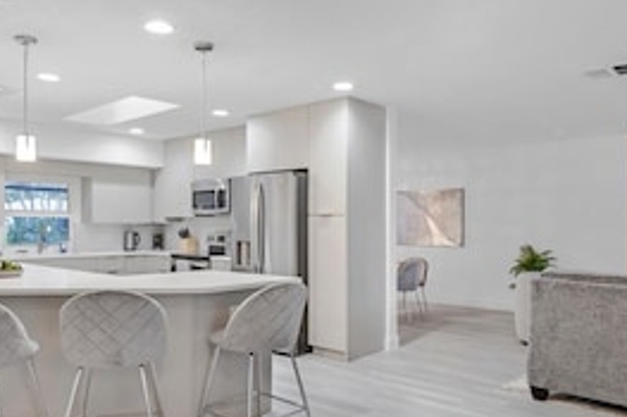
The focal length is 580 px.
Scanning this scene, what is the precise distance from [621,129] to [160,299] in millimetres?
6031

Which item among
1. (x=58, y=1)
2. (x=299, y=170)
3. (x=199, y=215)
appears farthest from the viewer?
(x=199, y=215)

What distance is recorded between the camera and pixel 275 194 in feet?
18.8

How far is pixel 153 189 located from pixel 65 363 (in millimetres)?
5134

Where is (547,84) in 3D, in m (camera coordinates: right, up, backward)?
(1.95, 1.02, -4.79)

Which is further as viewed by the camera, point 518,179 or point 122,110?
point 518,179

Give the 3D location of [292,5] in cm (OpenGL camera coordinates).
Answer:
(-11, 107, -313)

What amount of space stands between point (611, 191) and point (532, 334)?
4.06 metres

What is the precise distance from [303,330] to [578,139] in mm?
4591

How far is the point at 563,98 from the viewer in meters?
5.31

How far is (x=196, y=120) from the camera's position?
253 inches

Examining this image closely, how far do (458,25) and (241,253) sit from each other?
350 centimetres

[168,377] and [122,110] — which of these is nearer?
[168,377]

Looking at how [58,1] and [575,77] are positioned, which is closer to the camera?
[58,1]

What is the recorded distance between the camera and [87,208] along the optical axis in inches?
301

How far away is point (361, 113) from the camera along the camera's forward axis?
5483mm

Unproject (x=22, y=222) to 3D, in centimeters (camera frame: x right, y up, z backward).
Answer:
(-356, -19, -723)

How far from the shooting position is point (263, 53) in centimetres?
396

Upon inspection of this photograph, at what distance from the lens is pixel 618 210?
23.4 feet

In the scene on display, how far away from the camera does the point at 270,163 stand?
5973mm

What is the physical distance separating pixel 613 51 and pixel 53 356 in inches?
156

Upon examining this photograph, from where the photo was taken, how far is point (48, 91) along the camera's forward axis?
512cm

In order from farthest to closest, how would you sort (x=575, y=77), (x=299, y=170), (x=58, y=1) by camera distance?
(x=299, y=170)
(x=575, y=77)
(x=58, y=1)
